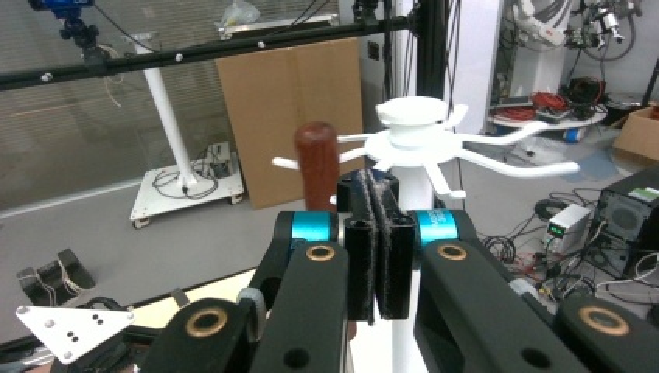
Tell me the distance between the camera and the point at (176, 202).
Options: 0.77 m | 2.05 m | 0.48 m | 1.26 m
2.05 m
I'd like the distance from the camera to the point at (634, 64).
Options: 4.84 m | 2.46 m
2.46 m
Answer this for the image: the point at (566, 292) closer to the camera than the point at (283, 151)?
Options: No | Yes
Yes
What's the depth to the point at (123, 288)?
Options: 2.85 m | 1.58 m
1.58 m
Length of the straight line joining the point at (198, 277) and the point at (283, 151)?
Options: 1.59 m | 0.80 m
0.80 m
